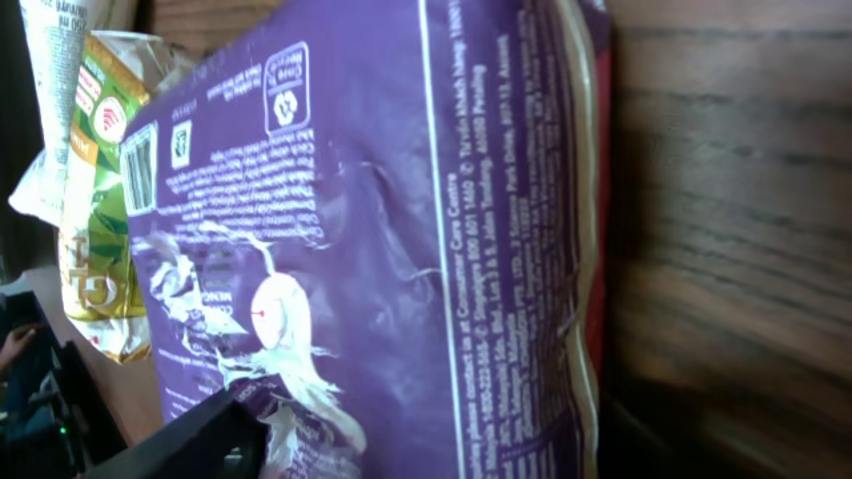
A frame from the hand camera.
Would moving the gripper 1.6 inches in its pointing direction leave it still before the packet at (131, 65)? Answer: Yes.
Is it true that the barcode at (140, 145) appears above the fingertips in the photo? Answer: Yes.
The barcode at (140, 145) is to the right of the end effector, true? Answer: No.
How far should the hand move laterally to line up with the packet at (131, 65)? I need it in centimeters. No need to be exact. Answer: For the packet at (131, 65): 10 centimeters left.
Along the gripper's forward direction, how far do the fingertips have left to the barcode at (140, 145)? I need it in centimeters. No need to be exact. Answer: Looks like 4 centimeters.
